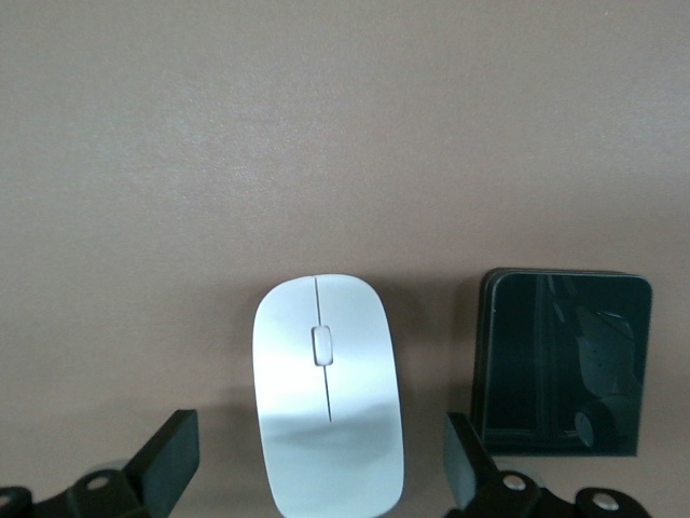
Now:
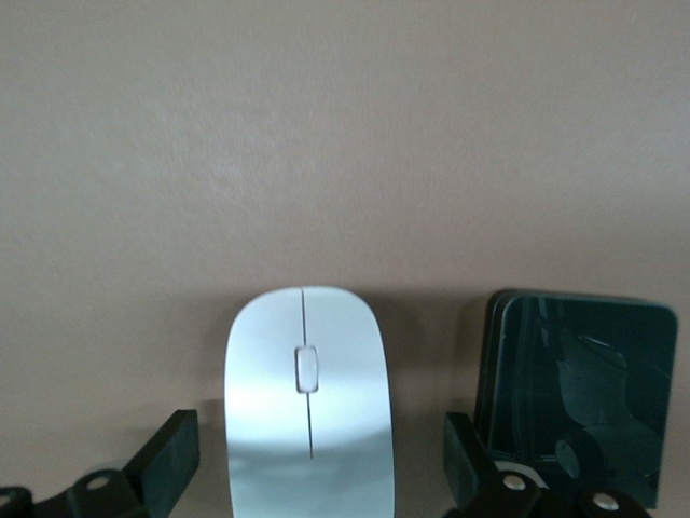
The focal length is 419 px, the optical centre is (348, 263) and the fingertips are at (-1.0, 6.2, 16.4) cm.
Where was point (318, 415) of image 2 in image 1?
[334, 386]
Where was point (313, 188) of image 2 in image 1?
[320, 187]
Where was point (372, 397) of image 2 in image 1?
[380, 370]
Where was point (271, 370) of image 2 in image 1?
[292, 348]
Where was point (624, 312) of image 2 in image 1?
[603, 284]
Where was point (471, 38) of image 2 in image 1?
[456, 41]
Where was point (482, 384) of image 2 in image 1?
[478, 355]
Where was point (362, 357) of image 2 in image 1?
[370, 335]
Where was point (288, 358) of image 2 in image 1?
[306, 337]
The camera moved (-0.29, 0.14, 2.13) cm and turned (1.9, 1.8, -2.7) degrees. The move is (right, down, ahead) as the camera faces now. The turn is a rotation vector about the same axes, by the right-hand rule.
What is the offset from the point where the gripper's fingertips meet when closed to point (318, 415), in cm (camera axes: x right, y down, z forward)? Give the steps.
In image 1: (334, 386)
Lens distortion: small
Without the rotation = (334, 386) rotated by (-1.9, -1.8, 2.7) degrees = (314, 400)
Parallax in y = 400 - 415 = -15 px
Pixels from centre = 400 - 263 = 137 px
Depth = (focal length * move down - pixels from centre * move ahead) / parallax = (419 * 0.14 - 137 * 2.13) / (-15) = (58.66 - 291.81) / (-15) = -233.15 / (-15) = 15.5 cm
Right of the camera = (x - centre x) * depth / focal length = (318 - 348) * 15.5 / 419 = -1.1 cm
Down from the camera = (y - centre y) * depth / focal length = (415 - 263) * 15.5 / 419 = 5.6 cm
From the fingertips = (right, down, depth) - fingertips = (-1.1, 5.6, 15.5) - (-1.0, 6.2, 16.4) = (-0.1, -0.6, -0.9) cm
Between the fingers? yes
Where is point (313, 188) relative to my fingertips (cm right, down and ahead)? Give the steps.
In image 1: (320, 187)
Lens distortion: small
Without the rotation = (320, 187) rotated by (-1.9, -1.8, 2.7) degrees = (310, 200)
Parallax in y = 200 - 188 = 12 px
Pixels from centre = 200 - 263 = -63 px
Depth = (focal length * move down - pixels from centre * move ahead) / parallax = (419 * 0.14 - (-63) * 2.13) / 12 = (58.66 - (-134.19)) / 12 = 192.85 / 12 = 16.1 cm
Right of the camera = (x - centre x) * depth / focal length = (313 - 348) * 16.1 / 419 = -1.3 cm
Down from the camera = (y - centre y) * depth / focal length = (188 - 263) * 16.1 / 419 = -2.9 cm
From the fingertips = (right, down, depth) - fingertips = (-1.3, -2.9, 16.1) - (-1.0, 6.2, 16.4) = (-0.3, -9.1, -0.3) cm
Between the fingers? no
